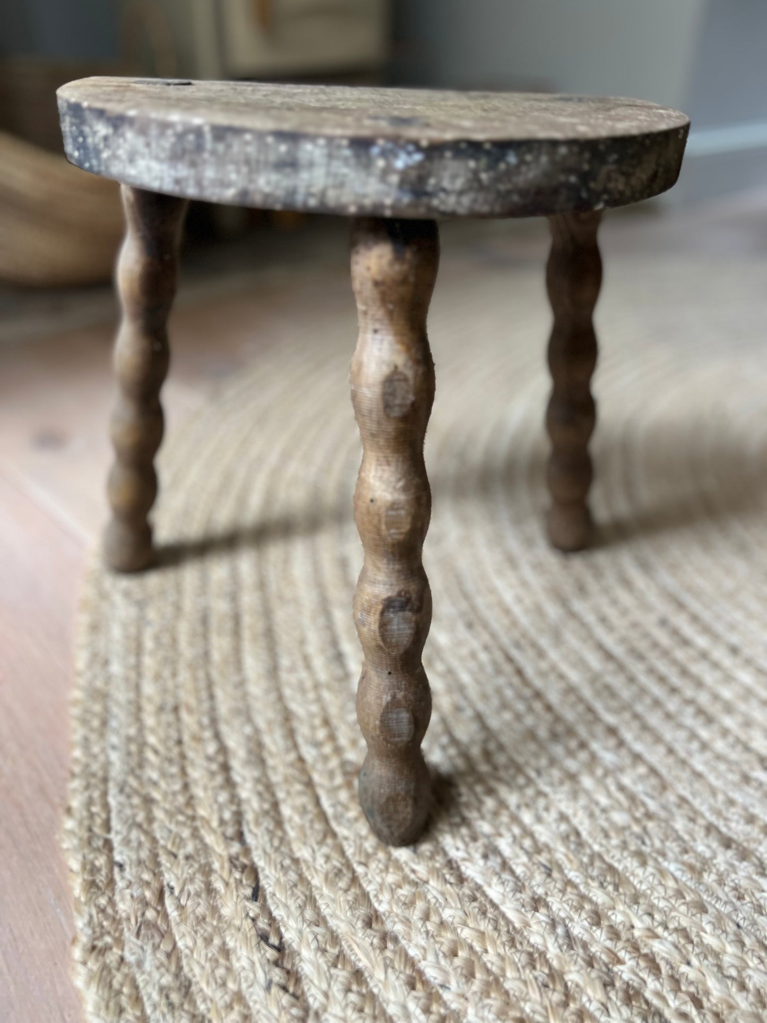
Operator: Which object has the greater depth, the bobbin turned leg near x=391, y=516 or pixel x=123, y=547? Use a full sentence.
Robot: Seen from the camera, of the bobbin turned leg near x=391, y=516 and pixel x=123, y=547 the further one is pixel x=123, y=547.
Operator: How much distance lies between the bobbin turned leg near x=391, y=516 and the wooden stool near x=390, y=293, point to point? Use a full sentence.
Robot: Between the bobbin turned leg near x=391, y=516 and the wooden stool near x=390, y=293, the distance is 7.3 centimeters.
Operator: farther from camera: pixel x=140, y=706 than the wooden stool near x=390, y=293? True or false?
Robot: true
Operator: distance camera pixel x=31, y=584
Answer in a sentence.
Robot: The distance from the camera to pixel x=31, y=584 comes out to 63.9 centimeters.
Operator: Pixel x=140, y=706 and pixel x=31, y=584: distance? Use a full sentence.
Robot: The vector from pixel x=140, y=706 to pixel x=31, y=584 has a length of 12.1 centimeters.
Operator: In three-dimensional space, how far apart are pixel x=123, y=547 and pixel x=630, y=713? Use a full sentence.
Robot: The segment joining pixel x=123, y=547 and pixel x=630, y=713 has a length of 24.6 centimeters.
Operator: Tell me if pixel x=630, y=713 is beyond 35 centimeters from the camera. True or false?
Robot: true
